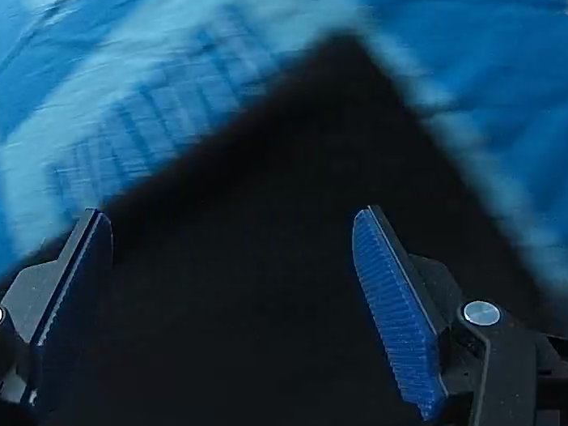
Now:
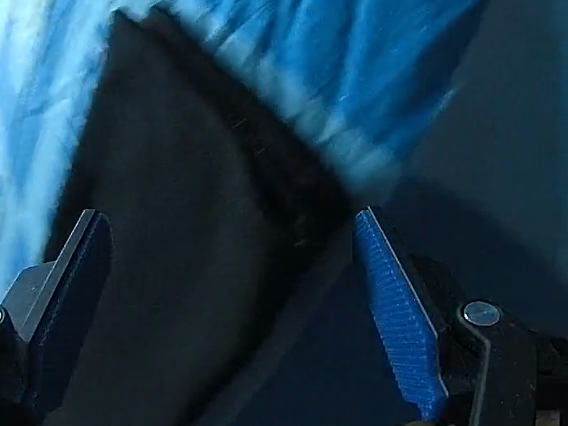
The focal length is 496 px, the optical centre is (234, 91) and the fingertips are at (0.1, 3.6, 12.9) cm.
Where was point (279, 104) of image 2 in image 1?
[491, 199]
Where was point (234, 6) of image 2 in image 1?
[465, 89]
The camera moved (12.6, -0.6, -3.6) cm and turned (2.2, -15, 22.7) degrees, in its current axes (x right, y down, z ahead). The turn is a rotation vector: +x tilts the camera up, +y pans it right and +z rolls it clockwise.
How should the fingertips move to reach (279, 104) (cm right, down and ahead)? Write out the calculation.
In image 1: (491, 199)
Lens distortion: too large to triangulate
Depth by eye ≈ 16.4 cm
Right of the camera = (x − centre x) × depth ÷ focal length = (279 − 234) × 16.4 ÷ 496 = 1.5 cm
Down from the camera = (y − centre y) × depth ÷ focal length = (104 − 91) × 16.4 ÷ 496 = 0.4 cm
From the fingertips = (right, down, depth) − fingertips = (1.5, 0.4, 16.4) − (0.1, 3.6, 12.9) = (1.4, -3.2, 3.5) cm
If I closed now, would that point be between the fingertips? no
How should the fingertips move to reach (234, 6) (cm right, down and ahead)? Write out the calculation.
In image 1: (465, 89)
Lens distortion: large, but it mostly cancels out here
Corrected for the turn = (465, 89) rotated by (-2.2, 15, -22.7) degrees = (625, -24)
Disparity in x = 625 − 234 = 391 px
Pixels from centre = 625 − 234 = 391 px
Depth = (focal length × move right − pixels from centre × move ahead) ÷ disparity = (496 × 12.6 − 391 × (-3.6)) ÷ 391 = (6249.6 − (-1407.6)) ÷ 391 = 7657.2 ÷ 391 = 19.6 cm
Right of the camera = (x − centre x) × depth ÷ focal length = (234 − 234) × 19.6 ÷ 496 = 0.0 cm
Down from the camera = (y − centre y) × depth ÷ focal length = (6 − 91) × 19.6 ÷ 496 = -3.4 cm
From the fingertips = (right, down, depth) − fingertips = (0.0, -3.4, 19.6) − (0.1, 3.6, 12.9) = (-0.1, -7.0, 6.7) cm
If I closed now, would that point be between the fingertips? no
